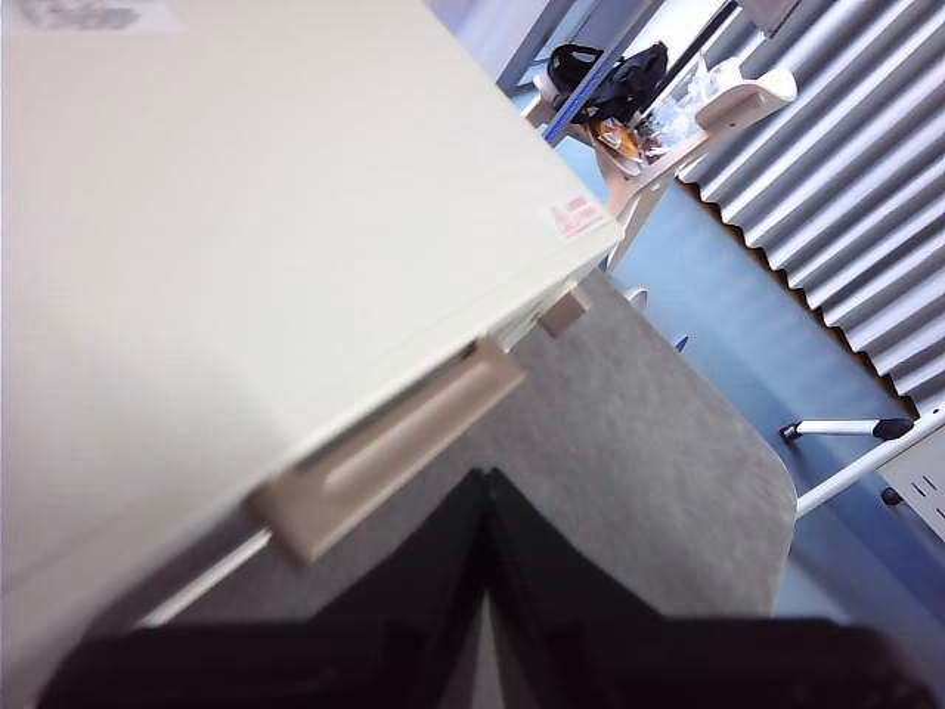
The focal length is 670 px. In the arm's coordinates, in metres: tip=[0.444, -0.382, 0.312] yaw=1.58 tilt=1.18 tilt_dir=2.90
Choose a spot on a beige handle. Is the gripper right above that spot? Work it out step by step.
Beige handle: at (392, 451)
Spot straight below the gripper: (333, 654)
Gap right in the image ≈ 0.014 m
Gap up in the image ≈ 0.074 m
Image right, in the arm's axes = (cos(yaw), sin(yaw)) = (cos(1.58), sin(1.58)) = (-0.009, 1.000)
Image up, in the arm's axes = (-sin(yaw), cos(yaw)) = (-1.000, -0.009)
Move = gap right * image right + gap up * image up = 0.014 * (-0.009, 1.000) + 0.074 * (-1.000, -0.009) = (-0.074, 0.013) m
Goal = tip + move = (0.444, -0.382) + (-0.074, 0.013) = (0.370, -0.369) m
Distance to move = sqrt((-0.074)^2 + 0.013^2) = 0.075 m
Lined up (within 0.02 m)? 0.075 >= 0.02, so no
